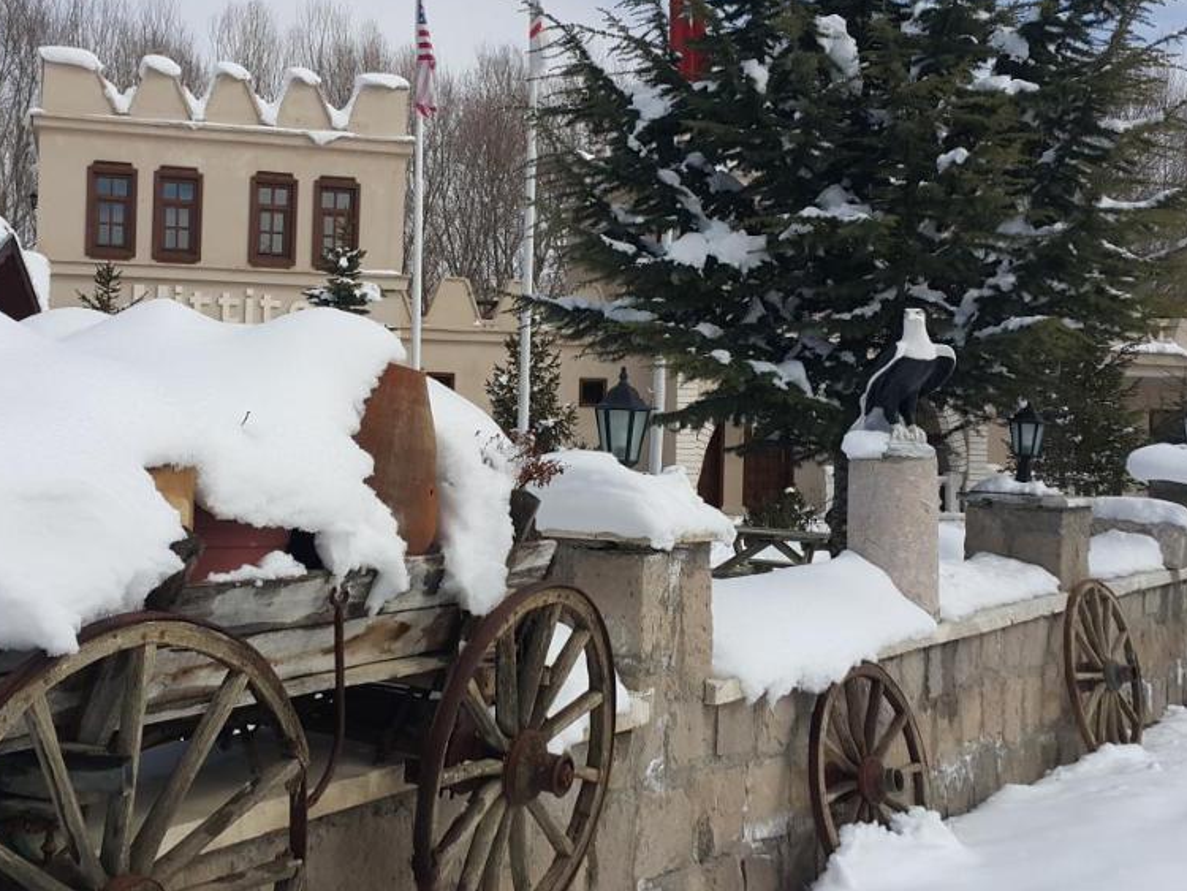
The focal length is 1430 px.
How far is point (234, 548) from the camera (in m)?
3.406
